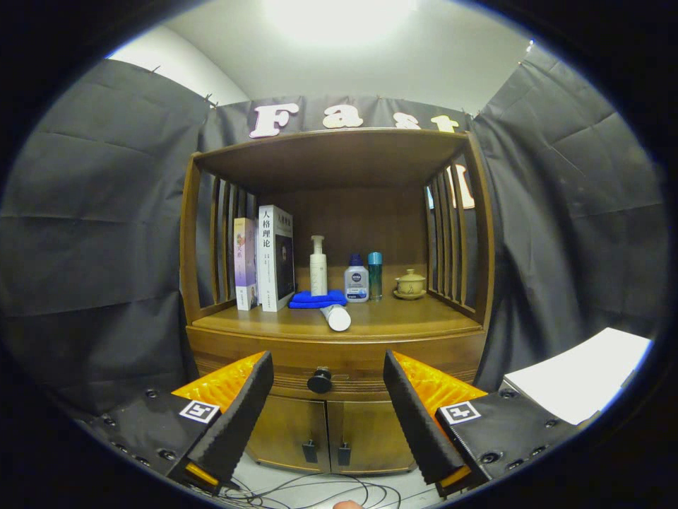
The wooden cabinet @ (336, 396) is at a depth of 321 mm.
The lidded ceramic cup @ (410, 284) is at a depth of 578 mm.
The folded blue cloth @ (316, 299) is at a depth of 529 mm.
The spot at pixel (412, 317) is at a depth of 424 mm.
The countertop @ (393, 322) is at a depth of 403 mm.
